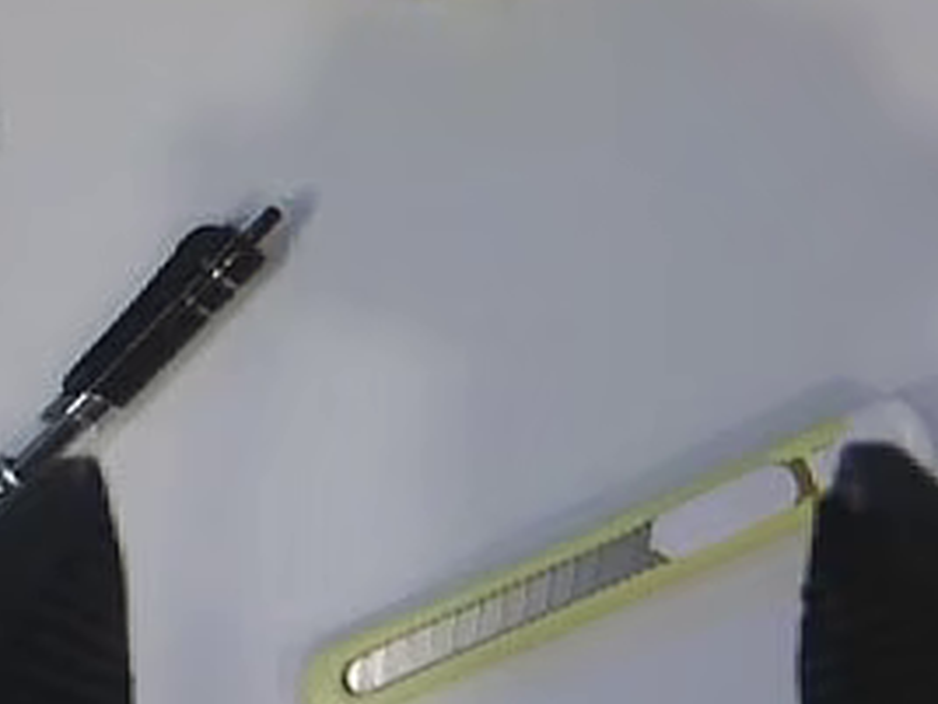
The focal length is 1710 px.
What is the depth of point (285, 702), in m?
0.335
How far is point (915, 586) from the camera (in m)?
0.096
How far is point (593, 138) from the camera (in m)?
0.345
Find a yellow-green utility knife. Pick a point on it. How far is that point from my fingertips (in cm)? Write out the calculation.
Where the fingertips would meet: at (450, 497), depth ≈ 12.1 cm
Yellow-green utility knife: at (761, 495), depth ≈ 31.0 cm
Ahead = object depth - fingertip depth = 31.0 - 12.1 = 18.9 cm
Right of the fingertips ≈ 5.4 cm
Down from the fingertips ≈ 3.9 cm
Distance = √(ahead² + right² + down²) = √(18.9² + 5.4² + 3.9²) = 20.0 cm
